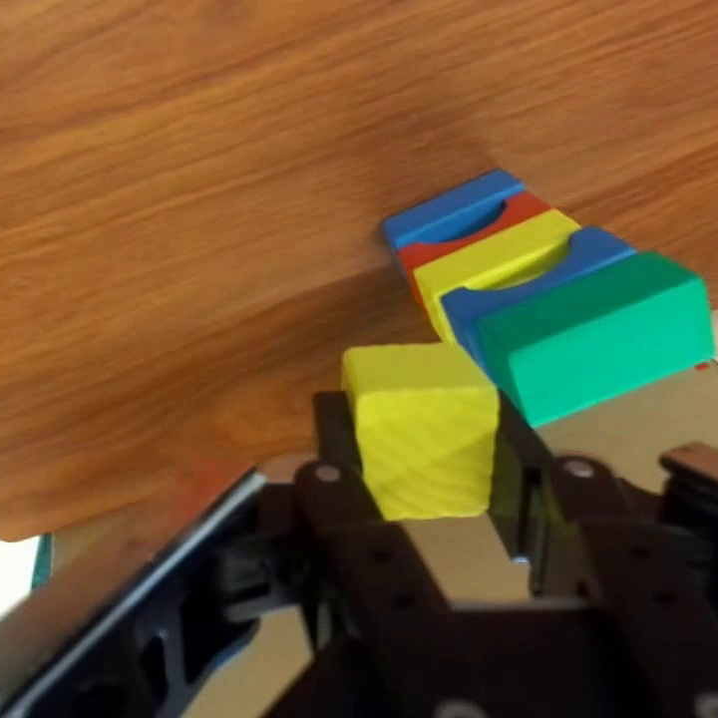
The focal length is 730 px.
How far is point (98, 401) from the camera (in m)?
0.371
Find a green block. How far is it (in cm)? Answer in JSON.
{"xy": [607, 332], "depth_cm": 21.5}
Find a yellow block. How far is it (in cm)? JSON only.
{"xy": [421, 392], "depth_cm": 15.3}
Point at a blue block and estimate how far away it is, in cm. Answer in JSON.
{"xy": [461, 210], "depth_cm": 31.7}
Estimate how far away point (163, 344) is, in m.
0.361
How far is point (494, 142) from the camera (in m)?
0.333
